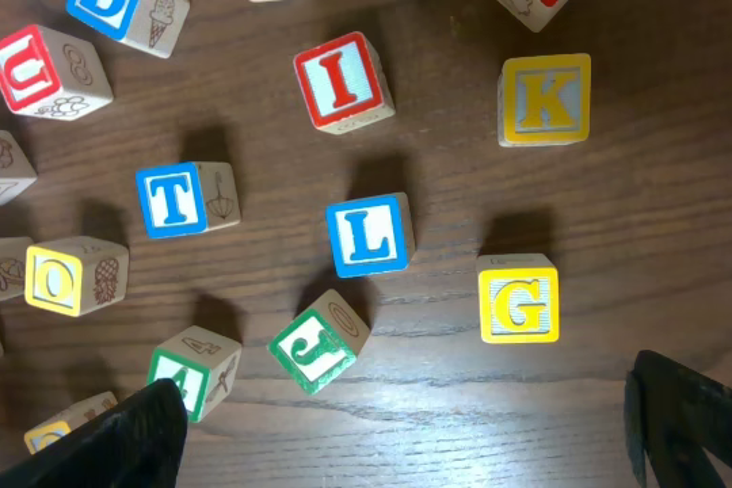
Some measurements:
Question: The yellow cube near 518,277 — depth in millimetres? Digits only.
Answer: 170

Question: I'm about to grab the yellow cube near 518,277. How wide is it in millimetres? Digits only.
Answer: 30

